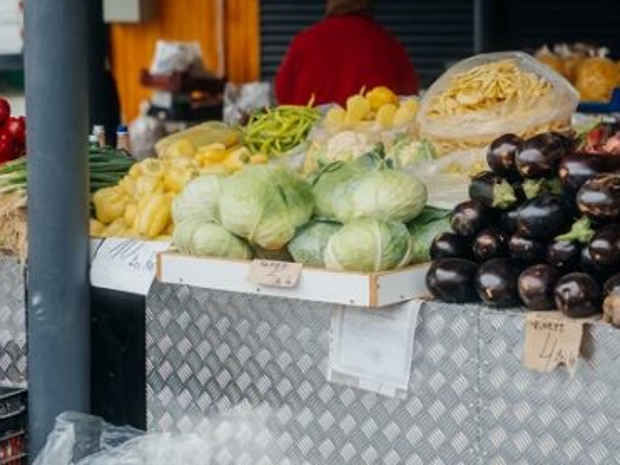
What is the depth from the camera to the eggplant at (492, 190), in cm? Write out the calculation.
Edges: (470, 179), (521, 201)
Actual size across the view ≈ 16.6 cm
Apparent size = √((521 - 470)² + (201 - 179)²) = 56 px
Focal length ≈ 1400 px
Depth = focal length × actual size / apparent size = 1400 × 16.6 / 56 = 415.0 cm
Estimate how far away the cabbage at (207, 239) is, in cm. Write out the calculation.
Edges: (171, 238), (250, 247)
Actual size across the view ≈ 24.9 cm
Apparent size = √((250 - 171)² + (247 - 238)²) = 80 px
Depth = focal length × actual size / apparent size = 1400 × 24.9 / 80 = 435.8 cm
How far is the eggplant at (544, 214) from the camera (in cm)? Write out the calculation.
Edges: (515, 216), (573, 216)
Actual size across the view ≈ 16.9 cm
Apparent size = 573 - 515 = 58 px
Depth = focal length × actual size / apparent size = 1400 × 16.9 / 58 = 407.9 cm
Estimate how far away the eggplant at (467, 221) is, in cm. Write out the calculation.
Edges: (449, 219), (489, 219)
Actual size across the view ≈ 11.9 cm
Apparent size = 489 - 449 = 40 px
Depth = focal length × actual size / apparent size = 1400 × 11.9 / 40 = 416.5 cm
